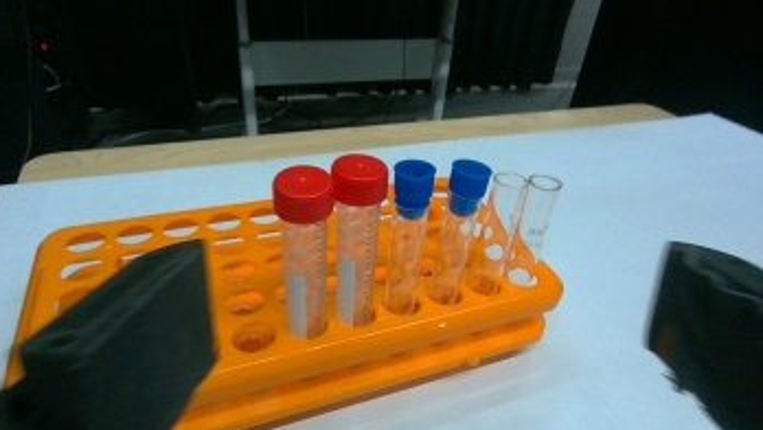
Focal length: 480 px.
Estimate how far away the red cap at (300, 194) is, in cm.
16.0
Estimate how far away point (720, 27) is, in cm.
108.8
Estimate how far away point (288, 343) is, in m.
0.20
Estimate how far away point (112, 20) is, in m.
1.55
